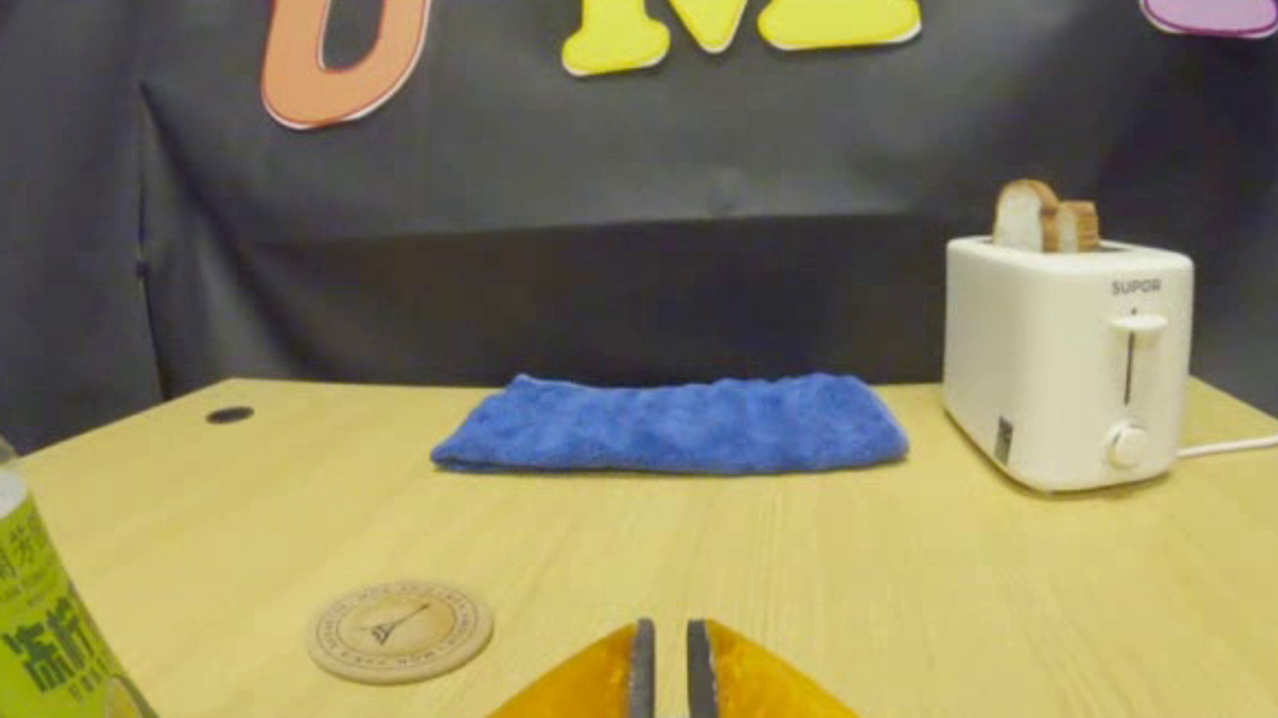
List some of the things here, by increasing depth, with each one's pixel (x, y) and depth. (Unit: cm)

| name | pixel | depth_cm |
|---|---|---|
| round wooden coaster | [387, 633] | 27.8 |
| white toaster | [1066, 369] | 37.3 |
| bread slice | [1024, 209] | 47.7 |
| blue towel | [813, 422] | 53.1 |

